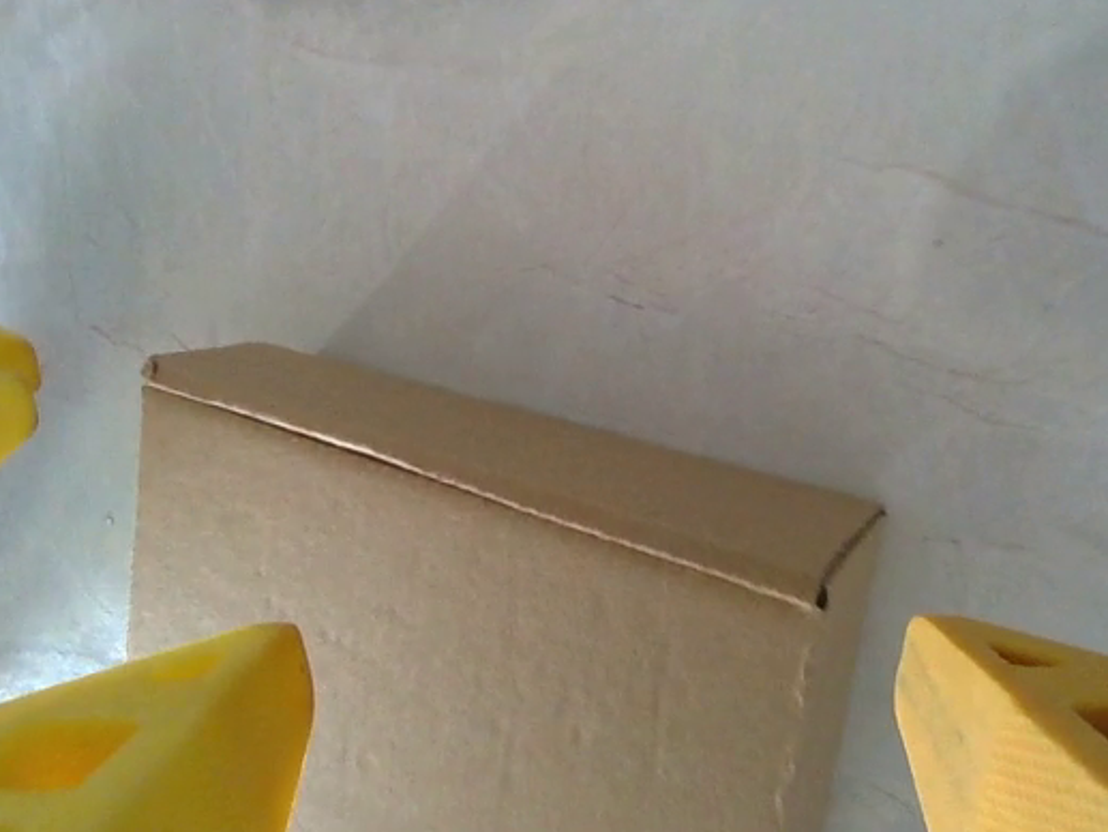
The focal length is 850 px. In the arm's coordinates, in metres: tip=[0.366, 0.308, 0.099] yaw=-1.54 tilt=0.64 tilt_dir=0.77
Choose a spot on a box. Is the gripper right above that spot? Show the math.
Box: at (581, 635)
Spot straight below the gripper: (707, 586)
Gap right in the image ~ -0.021 m
Gap up in the image ~ -0.010 m
Image right, in the arm's axes = (cos(yaw), sin(yaw)) = (cos(-1.54), sin(-1.54)) = (0.031, -1.000)
Image up, in the arm's axes = (-sin(yaw), cos(yaw)) = (1.000, 0.031)
Move = gap right * image right + gap up * image up = -0.021 * (0.031, -1.000) + (-0.010) * (1.000, 0.031) = (-0.011, 0.021) m
Goal = tip + move = (0.366, 0.308) + (-0.011, 0.021) = (0.355, 0.329) m
Length of the move = sqrt((-0.011)**2 + 0.021**2) = 0.024 m
Lined up (within 0.02 m)? 0.024 >= 0.02, so no
